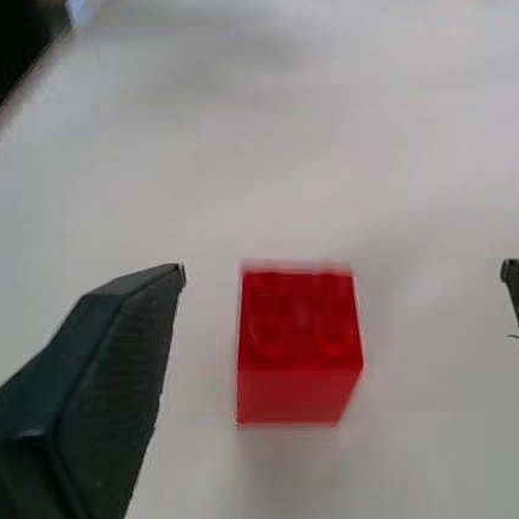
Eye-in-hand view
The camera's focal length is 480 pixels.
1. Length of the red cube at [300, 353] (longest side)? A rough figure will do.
0.05 m
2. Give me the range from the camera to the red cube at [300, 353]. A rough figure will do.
0.12 m
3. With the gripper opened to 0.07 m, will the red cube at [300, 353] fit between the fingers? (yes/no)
Yes
